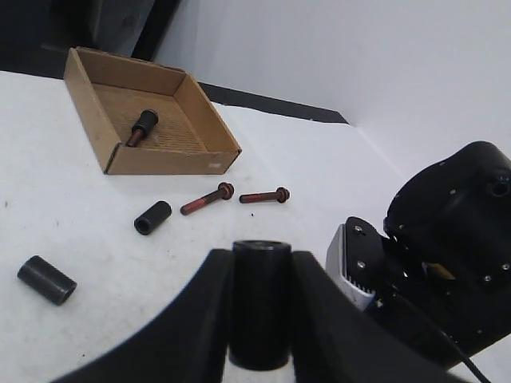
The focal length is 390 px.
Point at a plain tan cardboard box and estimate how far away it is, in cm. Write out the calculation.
Position in the image: (172, 162)
Edges: (75, 106), (237, 142)
Size in the image = sqrt((237 - 75)^2 + (142 - 106)^2) = 166 px
Physical size: about 17.7 cm
Depth = focal length * physical size / size in the image = 390 * 17.7 / 166 = 41.6 cm
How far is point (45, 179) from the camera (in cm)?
33.3
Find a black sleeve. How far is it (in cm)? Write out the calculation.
Position in the image: (259, 320)
Edges: (232, 305), (289, 306)
Size in the image = sqrt((289 - 232)^2 + (306 - 305)^2) = 57 px
Physical size: about 1.6 cm
Depth = focal length * physical size / size in the image = 390 * 1.6 / 57 = 10.9 cm
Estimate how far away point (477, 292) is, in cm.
22.6
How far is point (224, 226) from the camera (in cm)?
41.1
